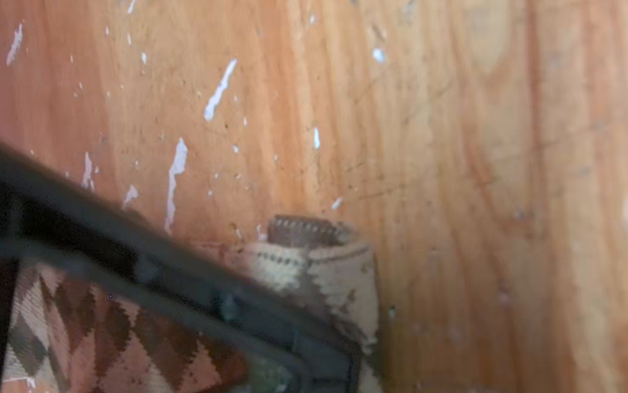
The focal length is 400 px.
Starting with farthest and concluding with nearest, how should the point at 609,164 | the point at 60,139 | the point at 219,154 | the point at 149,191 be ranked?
1. the point at 60,139
2. the point at 149,191
3. the point at 219,154
4. the point at 609,164

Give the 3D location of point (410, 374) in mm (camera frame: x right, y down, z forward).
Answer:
(21, 37, 86)

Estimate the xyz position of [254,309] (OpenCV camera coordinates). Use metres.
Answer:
(-0.010, 0.017, 0.064)

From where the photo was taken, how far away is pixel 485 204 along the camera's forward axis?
7.6 cm

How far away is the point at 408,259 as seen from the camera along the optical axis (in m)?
0.085

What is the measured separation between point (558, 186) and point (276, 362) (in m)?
0.055

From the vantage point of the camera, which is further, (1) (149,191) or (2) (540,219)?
(1) (149,191)

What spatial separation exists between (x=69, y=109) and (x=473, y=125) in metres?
0.169

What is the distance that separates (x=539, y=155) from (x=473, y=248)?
0.019 meters

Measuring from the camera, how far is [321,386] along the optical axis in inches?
2.83

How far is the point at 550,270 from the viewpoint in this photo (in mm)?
70

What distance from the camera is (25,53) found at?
202mm

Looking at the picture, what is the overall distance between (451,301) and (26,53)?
0.222 m

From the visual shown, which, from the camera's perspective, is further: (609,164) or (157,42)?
(157,42)

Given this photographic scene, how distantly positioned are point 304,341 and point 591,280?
4.9cm

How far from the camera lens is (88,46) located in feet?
0.537

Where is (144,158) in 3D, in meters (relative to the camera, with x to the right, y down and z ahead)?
(-0.060, -0.012, 0.144)

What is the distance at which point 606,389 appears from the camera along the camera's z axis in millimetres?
65

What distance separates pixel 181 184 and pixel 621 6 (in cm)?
11.5

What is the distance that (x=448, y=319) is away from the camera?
0.081m

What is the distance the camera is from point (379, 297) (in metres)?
0.090

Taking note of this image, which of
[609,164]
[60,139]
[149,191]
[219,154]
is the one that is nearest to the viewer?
[609,164]
